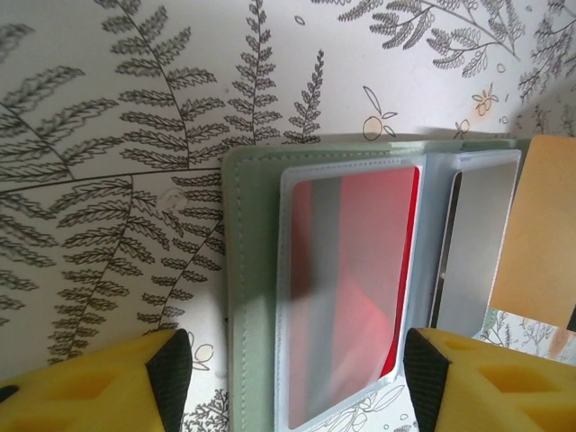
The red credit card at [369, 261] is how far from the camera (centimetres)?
12.2 cm
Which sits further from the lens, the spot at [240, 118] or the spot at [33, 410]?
The spot at [240, 118]
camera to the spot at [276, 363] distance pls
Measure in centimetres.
10.8 cm
